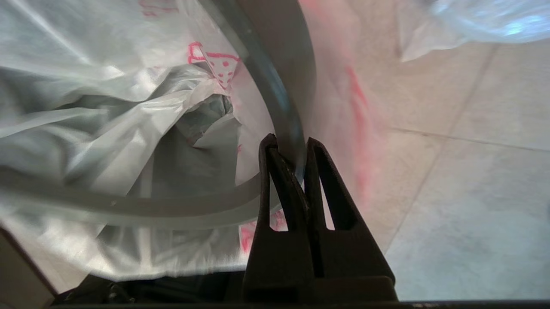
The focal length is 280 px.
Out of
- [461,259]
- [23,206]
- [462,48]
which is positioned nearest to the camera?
[23,206]

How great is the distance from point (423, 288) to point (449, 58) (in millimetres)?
539

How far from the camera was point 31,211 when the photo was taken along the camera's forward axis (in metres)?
0.197

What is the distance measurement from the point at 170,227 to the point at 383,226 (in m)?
0.461

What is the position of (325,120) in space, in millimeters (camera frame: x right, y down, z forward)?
(74, -53, 427)

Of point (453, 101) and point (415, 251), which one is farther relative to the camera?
point (415, 251)

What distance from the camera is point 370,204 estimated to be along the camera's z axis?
51.9 centimetres

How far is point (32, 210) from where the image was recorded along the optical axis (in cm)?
19.7

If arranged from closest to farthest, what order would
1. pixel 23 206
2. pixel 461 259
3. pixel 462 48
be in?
pixel 23 206
pixel 462 48
pixel 461 259

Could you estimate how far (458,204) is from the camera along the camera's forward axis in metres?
0.489

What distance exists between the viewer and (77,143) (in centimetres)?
21.4

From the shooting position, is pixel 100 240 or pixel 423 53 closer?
pixel 100 240

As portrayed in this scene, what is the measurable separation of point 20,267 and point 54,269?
91 millimetres

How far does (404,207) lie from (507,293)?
357 mm

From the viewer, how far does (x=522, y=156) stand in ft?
1.369

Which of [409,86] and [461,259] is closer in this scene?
[409,86]

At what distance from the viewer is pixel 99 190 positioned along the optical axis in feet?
0.707

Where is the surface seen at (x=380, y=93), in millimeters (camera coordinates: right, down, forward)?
(145, -87, 391)

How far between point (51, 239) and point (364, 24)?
1.245ft

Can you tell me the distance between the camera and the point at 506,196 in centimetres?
46.3

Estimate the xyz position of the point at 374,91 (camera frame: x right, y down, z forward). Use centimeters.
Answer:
(13.8, -8.9, 39.1)

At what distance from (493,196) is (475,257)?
0.556 ft

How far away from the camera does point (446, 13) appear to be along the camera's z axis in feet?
0.915
